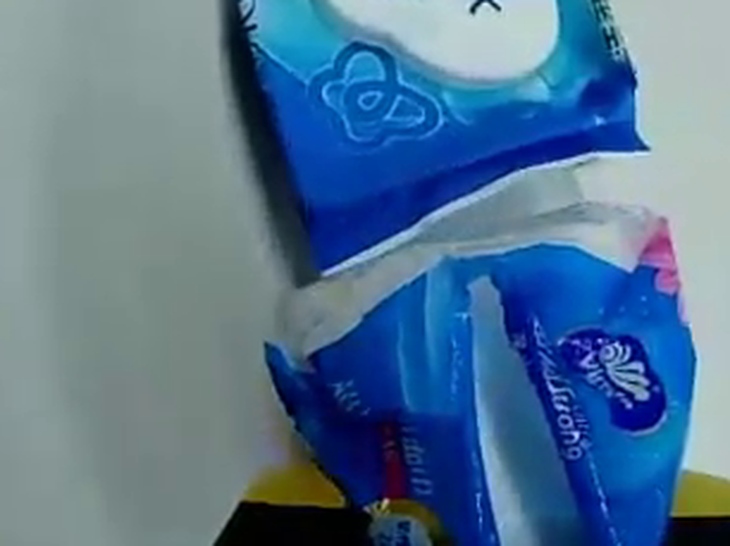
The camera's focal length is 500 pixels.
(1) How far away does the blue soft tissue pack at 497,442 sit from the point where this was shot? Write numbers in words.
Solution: seventy-one millimetres
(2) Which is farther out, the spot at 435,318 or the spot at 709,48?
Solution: the spot at 709,48
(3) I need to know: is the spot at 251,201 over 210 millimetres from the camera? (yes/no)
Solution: no
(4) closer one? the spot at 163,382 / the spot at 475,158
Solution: the spot at 475,158
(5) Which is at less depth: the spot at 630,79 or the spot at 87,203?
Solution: the spot at 630,79
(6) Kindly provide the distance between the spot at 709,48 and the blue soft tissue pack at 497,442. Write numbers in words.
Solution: one hundred ninety millimetres
